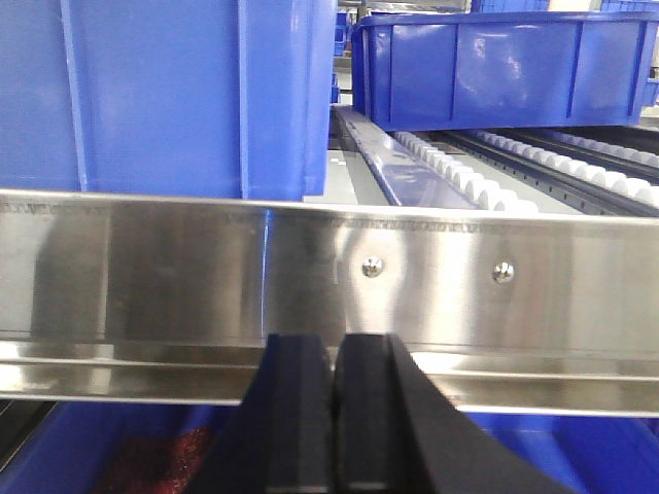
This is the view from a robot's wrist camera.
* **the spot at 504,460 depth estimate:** 6.7 cm
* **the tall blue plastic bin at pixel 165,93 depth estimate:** 22.5 cm
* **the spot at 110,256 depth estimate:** 22.3 cm
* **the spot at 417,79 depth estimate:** 78.8 cm
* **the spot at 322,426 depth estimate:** 7.7 cm
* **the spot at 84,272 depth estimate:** 22.5 cm
